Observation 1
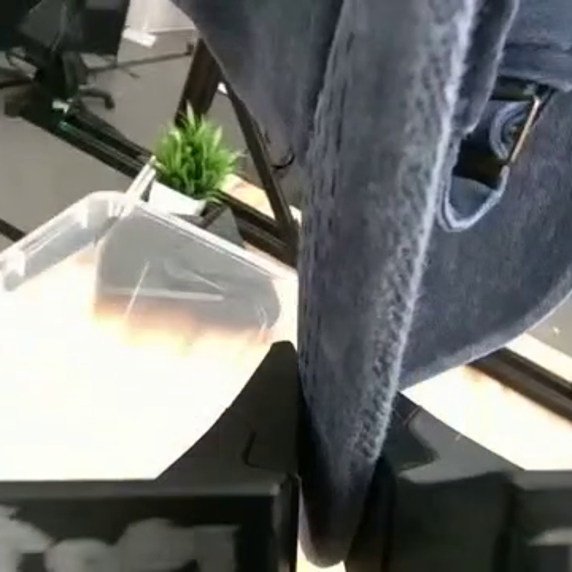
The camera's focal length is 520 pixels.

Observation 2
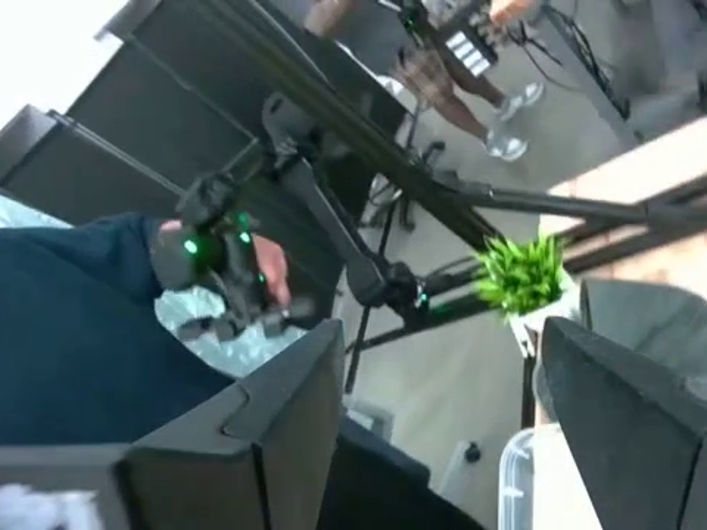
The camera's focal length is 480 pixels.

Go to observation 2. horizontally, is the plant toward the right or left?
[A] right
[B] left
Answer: A
